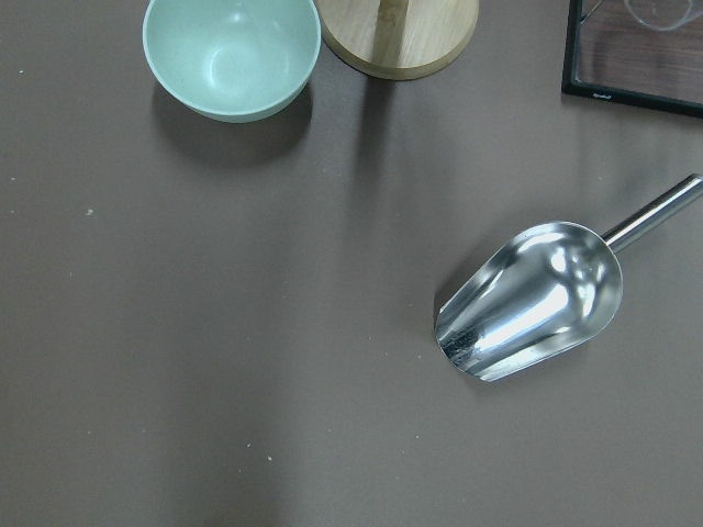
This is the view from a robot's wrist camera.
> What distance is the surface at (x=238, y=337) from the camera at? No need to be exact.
~41 cm
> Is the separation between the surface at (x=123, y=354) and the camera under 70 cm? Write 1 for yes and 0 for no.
1
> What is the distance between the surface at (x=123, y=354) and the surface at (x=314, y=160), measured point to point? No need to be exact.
~22 cm
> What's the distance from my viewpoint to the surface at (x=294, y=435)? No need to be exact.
~40 cm
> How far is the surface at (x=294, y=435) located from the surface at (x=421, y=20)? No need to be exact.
~37 cm
